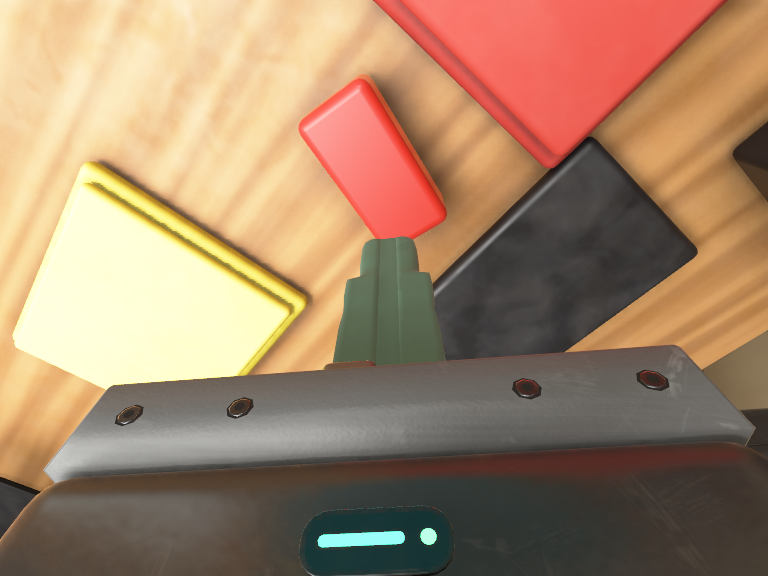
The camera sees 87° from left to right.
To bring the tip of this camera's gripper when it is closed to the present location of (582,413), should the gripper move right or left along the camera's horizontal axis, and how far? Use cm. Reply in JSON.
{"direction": "right", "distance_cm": 2.9}

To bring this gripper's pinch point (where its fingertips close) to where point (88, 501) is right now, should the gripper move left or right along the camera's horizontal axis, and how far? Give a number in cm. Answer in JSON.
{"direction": "left", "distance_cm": 4.6}

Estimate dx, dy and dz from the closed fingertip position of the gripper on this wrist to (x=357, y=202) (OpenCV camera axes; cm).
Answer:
(-2.3, -5.3, 14.3)

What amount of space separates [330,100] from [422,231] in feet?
0.38

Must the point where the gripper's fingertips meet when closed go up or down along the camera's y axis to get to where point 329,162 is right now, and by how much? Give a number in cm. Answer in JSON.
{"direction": "up", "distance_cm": 7.8}

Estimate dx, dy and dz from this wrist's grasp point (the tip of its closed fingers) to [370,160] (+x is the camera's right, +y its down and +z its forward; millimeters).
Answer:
(-12, -79, 126)

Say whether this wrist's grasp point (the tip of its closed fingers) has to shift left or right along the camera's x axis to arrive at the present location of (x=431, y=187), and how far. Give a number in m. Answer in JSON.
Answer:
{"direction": "right", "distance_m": 0.033}

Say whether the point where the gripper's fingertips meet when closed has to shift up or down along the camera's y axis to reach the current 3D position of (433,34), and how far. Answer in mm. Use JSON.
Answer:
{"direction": "up", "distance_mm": 155}

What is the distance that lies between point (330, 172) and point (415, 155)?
0.215 feet

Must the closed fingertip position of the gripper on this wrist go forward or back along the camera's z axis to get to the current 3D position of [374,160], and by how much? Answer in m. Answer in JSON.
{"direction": "forward", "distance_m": 0.126}

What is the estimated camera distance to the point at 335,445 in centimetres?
6.4

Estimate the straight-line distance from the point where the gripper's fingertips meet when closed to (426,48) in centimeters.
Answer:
19.8

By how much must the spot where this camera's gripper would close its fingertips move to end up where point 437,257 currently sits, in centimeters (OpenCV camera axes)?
(4.8, -1.8, 22.2)

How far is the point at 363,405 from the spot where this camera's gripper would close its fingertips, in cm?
9.9

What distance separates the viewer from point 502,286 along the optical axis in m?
0.38

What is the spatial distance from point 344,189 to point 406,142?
5.6 cm

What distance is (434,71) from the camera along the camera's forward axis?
0.30m

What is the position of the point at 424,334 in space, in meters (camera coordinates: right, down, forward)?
(0.010, 0.012, 0.104)

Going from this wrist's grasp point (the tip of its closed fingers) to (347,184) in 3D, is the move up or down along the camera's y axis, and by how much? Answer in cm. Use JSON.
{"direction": "up", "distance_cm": 6.5}

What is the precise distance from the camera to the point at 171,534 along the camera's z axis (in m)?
0.05
